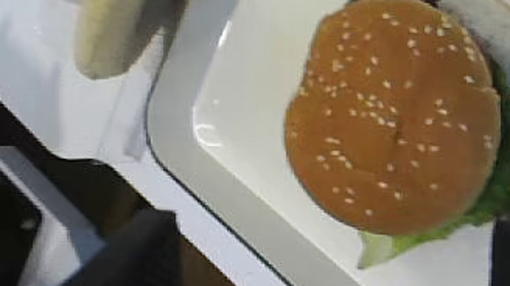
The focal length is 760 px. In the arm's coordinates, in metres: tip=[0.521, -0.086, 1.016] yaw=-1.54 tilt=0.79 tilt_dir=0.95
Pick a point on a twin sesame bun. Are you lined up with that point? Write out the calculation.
Twin sesame bun: pixel (392, 123)
Spot straight below the gripper: (335, 272)
Gap right in the image ≈ -0.072 m, after correcting for the viewing angle (in raw pixels, the point is right of the landing spot)
Gap up in the image ≈ 0.022 m
Image right, in the arm's axes = (cos(yaw), sin(yaw)) = (cos(-1.54), sin(-1.54)) = (0.031, -1.000)
Image up, in the arm's axes = (-sin(yaw), cos(yaw)) = (1.000, 0.031)
Move = gap right * image right + gap up * image up = -0.072 * (0.031, -1.000) + 0.022 * (1.000, 0.031) = (0.020, 0.073) m
New position = tip + move = (0.521, -0.086) + (0.020, 0.073) = (0.541, -0.013) m
Distance to move = sqrt(0.020^2 + 0.073^2) = 0.076 m
Lined up (within 0.02 m)? 0.076 >= 0.02, so no
